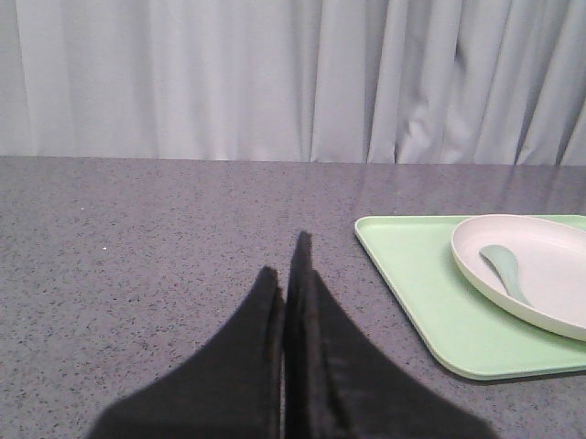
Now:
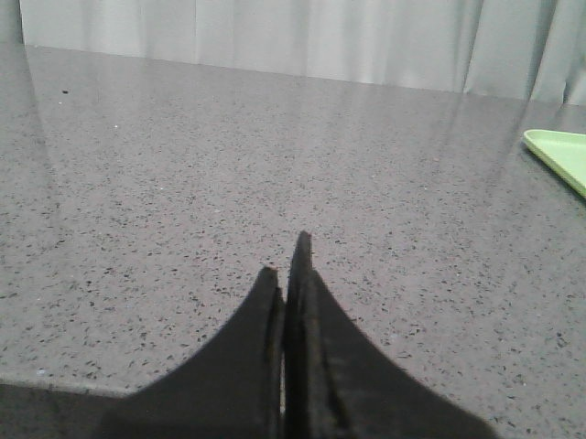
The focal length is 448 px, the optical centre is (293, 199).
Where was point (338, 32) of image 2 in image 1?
[186, 116]
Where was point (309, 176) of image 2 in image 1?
[154, 328]
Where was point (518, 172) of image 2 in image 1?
[349, 275]
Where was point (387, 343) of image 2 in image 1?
out of view
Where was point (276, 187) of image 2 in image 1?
[116, 356]
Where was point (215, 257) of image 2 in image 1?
out of view
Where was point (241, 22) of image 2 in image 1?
[80, 112]
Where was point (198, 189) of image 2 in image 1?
[29, 380]
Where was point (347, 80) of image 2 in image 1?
[201, 158]
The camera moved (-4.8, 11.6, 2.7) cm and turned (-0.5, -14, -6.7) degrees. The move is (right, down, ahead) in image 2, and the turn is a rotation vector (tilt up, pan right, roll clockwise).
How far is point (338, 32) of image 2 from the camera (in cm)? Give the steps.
Same point in image 1: (186, 116)
Lens distortion: small
Without the rotation = (186, 116) rotated by (0.5, 14, 6.7) degrees = (307, 109)
Shift in y = 109 - 32 = 77 px
Pixels from centre = 109 - 199 = -90 px
Depth = (focal length * move down - pixels from centre * move ahead) / shift = (448 * 11.6 - (-90) * 2.7) / 77 = (5196.8 - (-243)) / 77 = 5439.8 / 77 = 70.6 cm
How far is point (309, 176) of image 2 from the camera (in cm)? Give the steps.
Same point in image 1: (154, 328)
Lens distortion: small
Without the rotation = (154, 328) rotated by (0.5, 14, 6.7) degrees = (255, 308)
Shift in y = 308 - 176 = 132 px
Pixels from centre = 308 - 199 = 109 px
Depth = (focal length * move down - pixels from centre * move ahead) / shift = (448 * 11.6 - 109 * 2.7) / 132 = (5196.8 - 294.3) / 132 = 4902.5 / 132 = 37.1 cm
